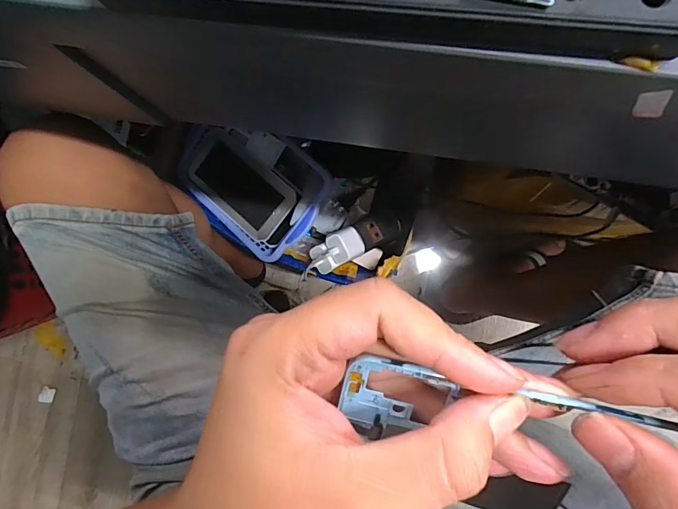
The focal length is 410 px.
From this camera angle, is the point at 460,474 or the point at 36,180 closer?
the point at 460,474

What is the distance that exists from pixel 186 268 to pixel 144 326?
0.06 metres

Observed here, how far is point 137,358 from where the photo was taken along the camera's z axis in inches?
12.98

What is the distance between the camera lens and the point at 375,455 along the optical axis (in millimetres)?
130

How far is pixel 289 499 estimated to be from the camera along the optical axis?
0.13 m

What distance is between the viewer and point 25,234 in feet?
1.10

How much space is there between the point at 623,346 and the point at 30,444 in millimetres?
1105

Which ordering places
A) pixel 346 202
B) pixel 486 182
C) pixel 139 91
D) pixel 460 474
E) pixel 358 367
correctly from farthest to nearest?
pixel 346 202 → pixel 486 182 → pixel 139 91 → pixel 358 367 → pixel 460 474

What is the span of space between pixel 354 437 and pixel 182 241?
0.29 m

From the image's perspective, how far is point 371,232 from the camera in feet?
1.98

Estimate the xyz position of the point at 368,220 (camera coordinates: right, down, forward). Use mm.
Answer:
(40, -49, 604)

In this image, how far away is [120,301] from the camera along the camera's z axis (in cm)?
33.4

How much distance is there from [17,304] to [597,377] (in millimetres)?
744

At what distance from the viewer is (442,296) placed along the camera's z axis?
2.829 feet

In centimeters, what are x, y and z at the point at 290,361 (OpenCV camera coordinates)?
(-1.6, 3.4, 13.2)

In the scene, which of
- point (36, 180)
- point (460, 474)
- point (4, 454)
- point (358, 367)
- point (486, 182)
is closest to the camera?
point (460, 474)

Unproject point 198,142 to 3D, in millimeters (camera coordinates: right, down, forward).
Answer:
(-215, -171, 613)

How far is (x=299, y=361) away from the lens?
0.436ft

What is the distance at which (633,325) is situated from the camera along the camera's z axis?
0.14m

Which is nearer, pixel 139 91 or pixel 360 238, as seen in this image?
pixel 139 91

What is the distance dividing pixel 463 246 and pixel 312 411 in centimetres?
76.0

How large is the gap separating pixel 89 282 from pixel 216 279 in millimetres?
109

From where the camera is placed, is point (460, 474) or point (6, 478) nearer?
point (460, 474)
